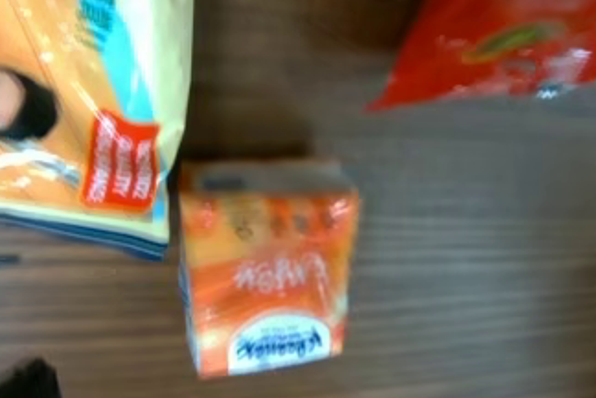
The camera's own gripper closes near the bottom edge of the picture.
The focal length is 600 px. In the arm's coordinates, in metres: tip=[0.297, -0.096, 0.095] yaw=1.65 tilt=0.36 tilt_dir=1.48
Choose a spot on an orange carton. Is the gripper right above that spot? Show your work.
Orange carton: at (271, 212)
Where the gripper would land: (231, 120)
Offset right in the image: about 0.005 m
Offset up in the image: about -0.018 m
Image right, in the arm's axes = (cos(yaw), sin(yaw)) = (cos(1.65), sin(1.65)) = (-0.079, 0.997)
Image up, in the arm's axes = (-sin(yaw), cos(yaw)) = (-0.997, -0.079)
Move = offset right * image right + offset up * image up = 0.005 * (-0.079, 0.997) + (-0.018) * (-0.997, -0.079) = (0.018, 0.006) m
Goal = tip + move = (0.297, -0.096) + (0.018, 0.006) = (0.315, -0.090) m
Length of the move = sqrt(0.018^2 + 0.006^2) = 0.019 m
Lined up (within 0.02 m)? 0.019 < 0.02, so yes
